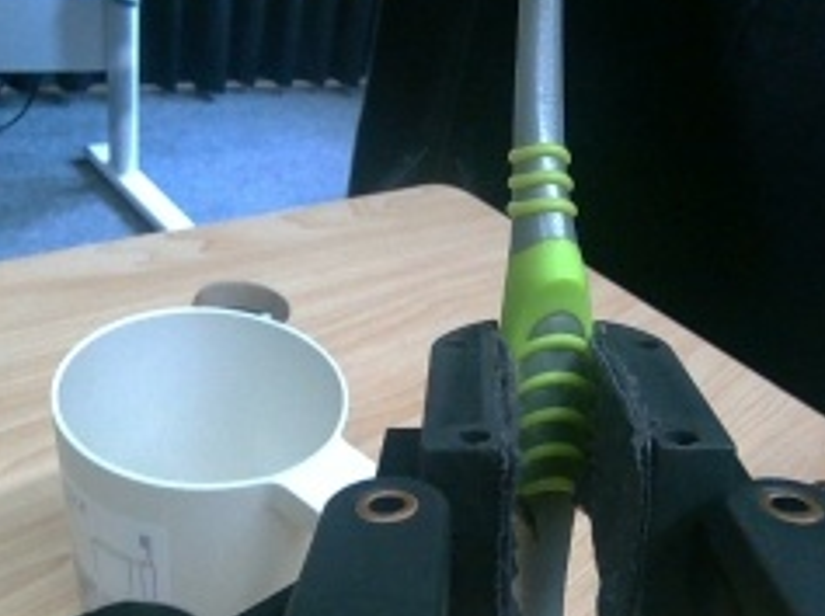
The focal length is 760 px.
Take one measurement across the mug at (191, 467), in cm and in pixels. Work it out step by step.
True size ≈ 7.2 cm
Opposite edges: (63, 488), (348, 443)
Apparent size = √((348 − 63)² + (488 − 443)²) = 289 px
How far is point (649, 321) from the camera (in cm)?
51.4
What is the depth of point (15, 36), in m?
1.521
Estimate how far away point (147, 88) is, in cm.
225.6
